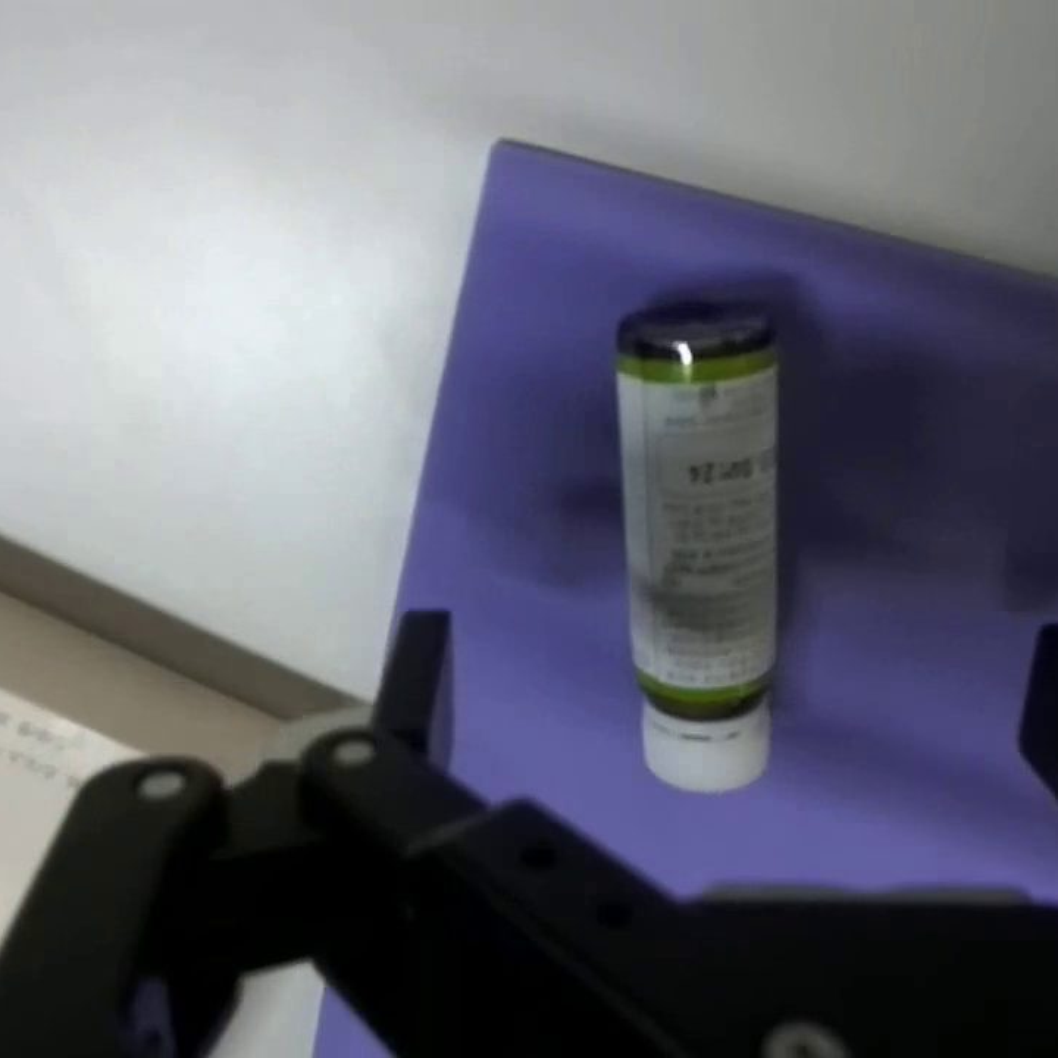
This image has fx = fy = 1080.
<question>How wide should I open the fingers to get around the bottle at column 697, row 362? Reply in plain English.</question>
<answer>Something like 1.0 inches.</answer>
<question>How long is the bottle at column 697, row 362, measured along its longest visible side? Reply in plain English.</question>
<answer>I'd guess 3.4 inches.</answer>
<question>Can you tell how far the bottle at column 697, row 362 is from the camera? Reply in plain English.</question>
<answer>It's about 6.5 inches away.</answer>
